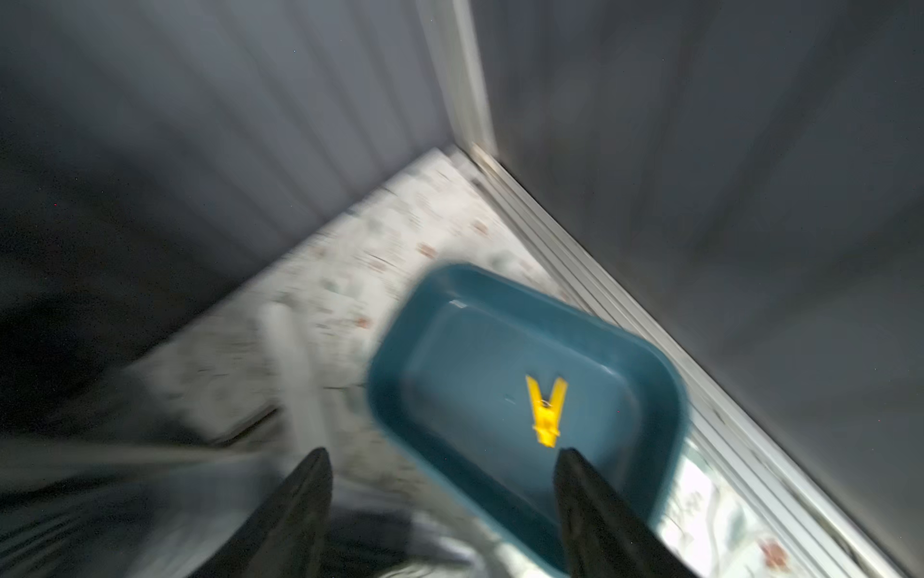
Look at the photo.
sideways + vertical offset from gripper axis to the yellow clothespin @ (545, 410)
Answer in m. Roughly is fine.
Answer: 0.09 m to the right and 0.14 m down
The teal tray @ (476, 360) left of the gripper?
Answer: no
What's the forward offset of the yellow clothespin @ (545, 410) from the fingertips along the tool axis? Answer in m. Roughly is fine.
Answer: 0.16 m
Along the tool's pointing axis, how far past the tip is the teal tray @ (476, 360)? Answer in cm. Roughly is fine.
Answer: 21 cm
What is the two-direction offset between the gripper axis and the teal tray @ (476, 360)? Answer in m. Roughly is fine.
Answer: 0.03 m to the right and 0.13 m down
